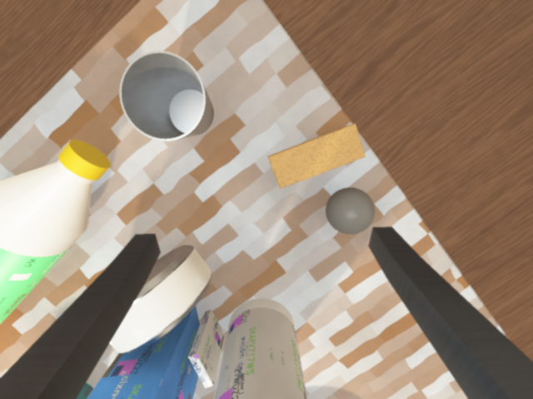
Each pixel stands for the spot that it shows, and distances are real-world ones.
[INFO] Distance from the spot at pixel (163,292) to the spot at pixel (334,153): 15.8 cm
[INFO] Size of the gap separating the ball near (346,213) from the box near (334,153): 2.0 cm
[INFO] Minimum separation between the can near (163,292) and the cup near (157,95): 8.4 cm
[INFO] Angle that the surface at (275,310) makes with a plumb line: 1°
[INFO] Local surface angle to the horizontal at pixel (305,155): 0°
